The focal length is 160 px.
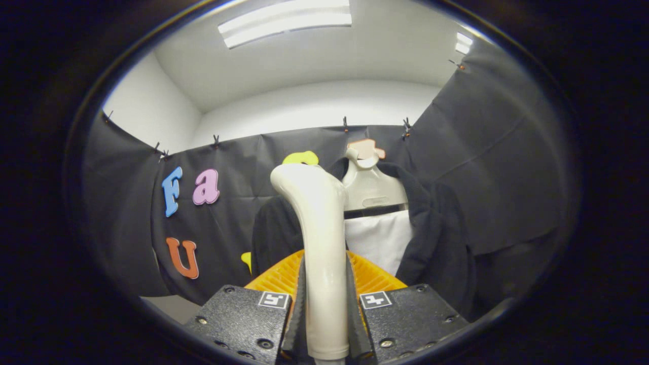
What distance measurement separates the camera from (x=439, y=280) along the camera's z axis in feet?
0.578

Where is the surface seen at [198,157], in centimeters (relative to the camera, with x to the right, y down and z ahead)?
(-83.2, -20.3, 77.3)

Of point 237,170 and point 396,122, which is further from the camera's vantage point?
point 396,122

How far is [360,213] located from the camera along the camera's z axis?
0.857 feet

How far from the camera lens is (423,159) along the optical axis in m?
0.729

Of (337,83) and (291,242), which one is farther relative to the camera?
(337,83)

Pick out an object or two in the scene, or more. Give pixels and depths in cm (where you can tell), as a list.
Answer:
- black cloth wall (507, 167)
- long light panel (286, 23)
- garment steamer (320, 253)
- pale hanger (372, 190)
- white garment (380, 240): 22.8 cm
- dark jacket (436, 238): 20.4 cm

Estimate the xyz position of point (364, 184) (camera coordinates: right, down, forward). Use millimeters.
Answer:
(62, -1, 281)

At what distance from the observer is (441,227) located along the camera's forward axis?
8.42 inches

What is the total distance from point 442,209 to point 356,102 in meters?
1.181

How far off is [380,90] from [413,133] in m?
0.777

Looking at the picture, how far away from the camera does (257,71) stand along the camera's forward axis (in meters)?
1.082

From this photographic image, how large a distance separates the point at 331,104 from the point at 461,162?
1.015 meters

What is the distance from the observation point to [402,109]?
3.569ft

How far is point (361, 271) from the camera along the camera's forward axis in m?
0.094

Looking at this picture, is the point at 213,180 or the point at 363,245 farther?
the point at 213,180

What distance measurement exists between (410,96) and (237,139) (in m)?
1.519

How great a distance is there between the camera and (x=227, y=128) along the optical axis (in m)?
1.155
